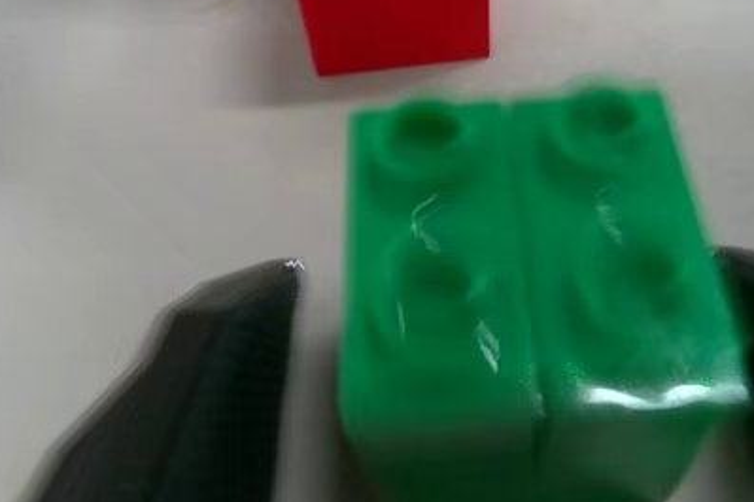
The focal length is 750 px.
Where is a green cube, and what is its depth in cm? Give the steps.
Position in the image: (526, 319)
Opposite edges: (344, 312), (729, 292)
Span in pixels = sqrt((729 - 344)^2 + (312 - 292)^2) = 386 px
Actual span: about 3.7 cm
Distance from the camera = focal length * actual span / span in pixels = 750 * 3.7 / 386 = 7.2 cm
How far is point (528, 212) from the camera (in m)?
0.08
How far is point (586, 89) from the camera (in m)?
0.08
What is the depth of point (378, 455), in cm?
6.9
